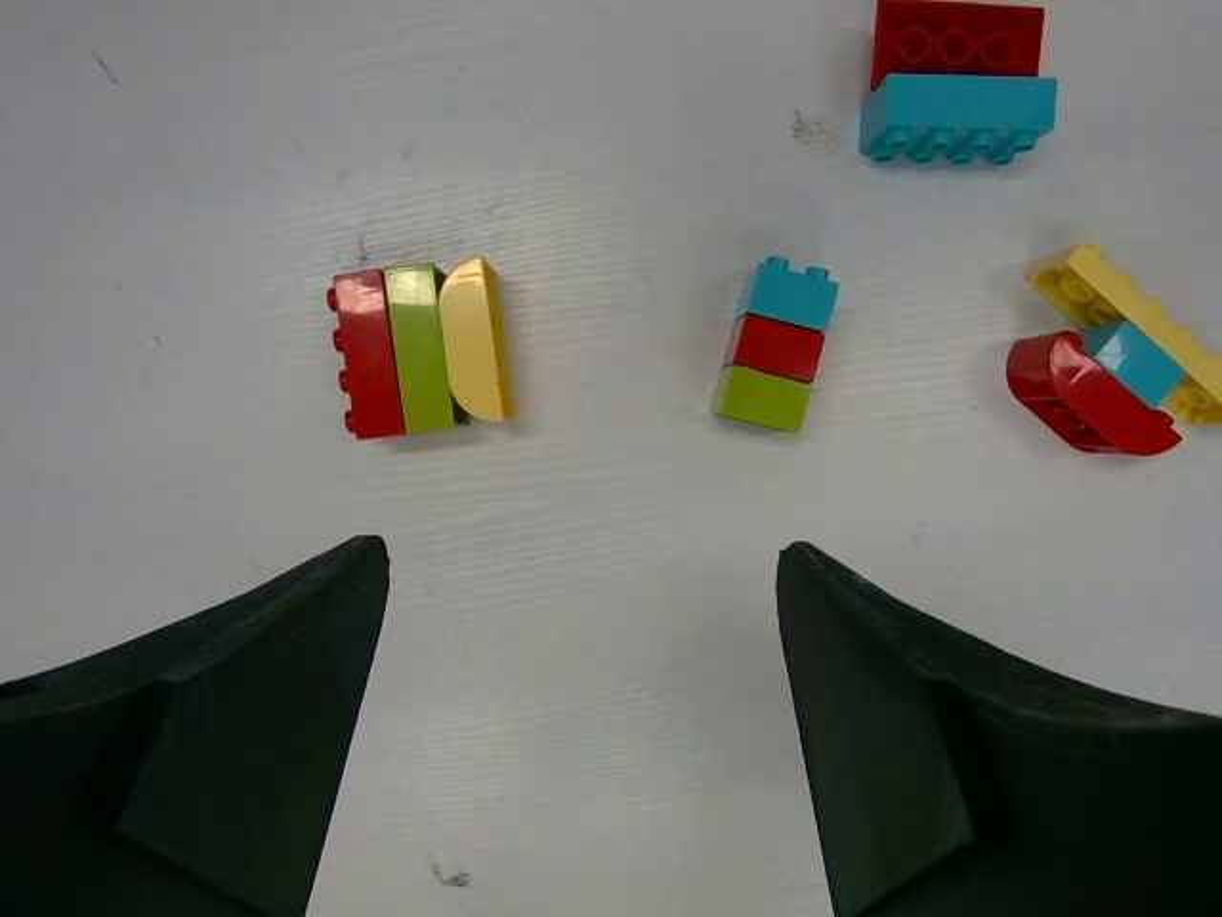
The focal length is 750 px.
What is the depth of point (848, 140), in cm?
30.6
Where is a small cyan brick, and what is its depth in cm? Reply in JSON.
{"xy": [1140, 358], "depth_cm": 28.0}
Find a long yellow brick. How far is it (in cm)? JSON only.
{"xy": [1079, 287], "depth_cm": 28.9}
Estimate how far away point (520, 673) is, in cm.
32.3
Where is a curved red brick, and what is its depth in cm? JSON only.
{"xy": [1070, 392], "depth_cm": 28.1}
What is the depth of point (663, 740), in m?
0.324
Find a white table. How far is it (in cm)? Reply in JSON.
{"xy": [573, 488], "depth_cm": 31.7}
